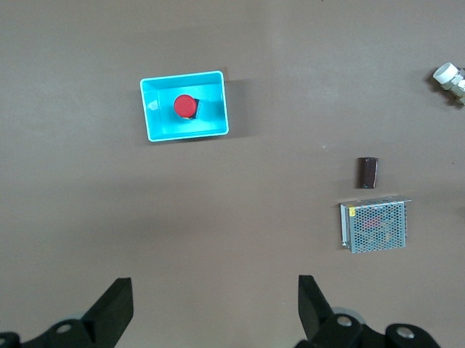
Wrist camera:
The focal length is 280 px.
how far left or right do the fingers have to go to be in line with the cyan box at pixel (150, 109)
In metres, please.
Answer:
0.143 metres left.
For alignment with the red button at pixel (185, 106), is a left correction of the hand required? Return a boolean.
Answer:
True
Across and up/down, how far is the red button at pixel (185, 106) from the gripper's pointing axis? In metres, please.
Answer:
0.074 metres left and 0.155 metres up.
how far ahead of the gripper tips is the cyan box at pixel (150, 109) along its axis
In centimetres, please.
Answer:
35.8 centimetres.
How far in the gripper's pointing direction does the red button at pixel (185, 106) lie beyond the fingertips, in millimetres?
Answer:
332 millimetres.
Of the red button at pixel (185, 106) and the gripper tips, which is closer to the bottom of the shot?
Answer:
The gripper tips.
